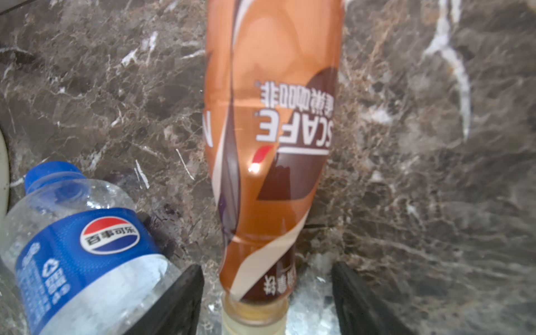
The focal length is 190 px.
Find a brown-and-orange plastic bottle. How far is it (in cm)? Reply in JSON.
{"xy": [274, 41], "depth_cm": 5.9}
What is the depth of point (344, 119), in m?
0.106
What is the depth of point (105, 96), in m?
0.172
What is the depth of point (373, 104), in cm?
10.2
